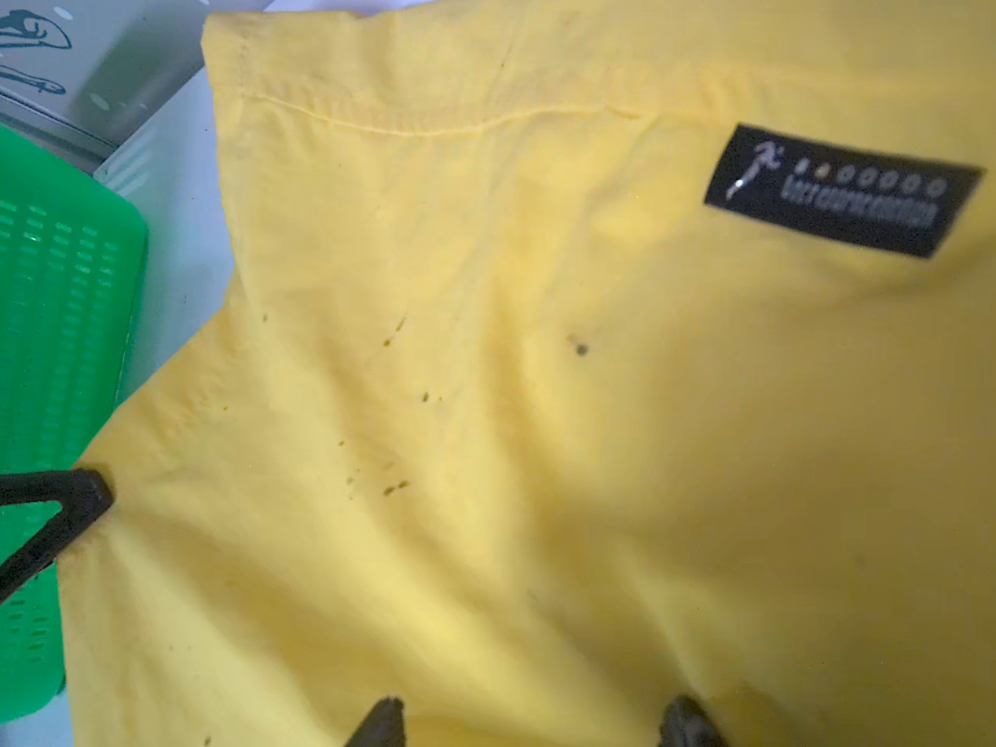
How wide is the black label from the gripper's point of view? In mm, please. 15 millimetres
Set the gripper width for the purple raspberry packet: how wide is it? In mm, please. I can't spot any purple raspberry packet.
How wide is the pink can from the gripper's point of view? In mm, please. The camera can't see the pink can from here.
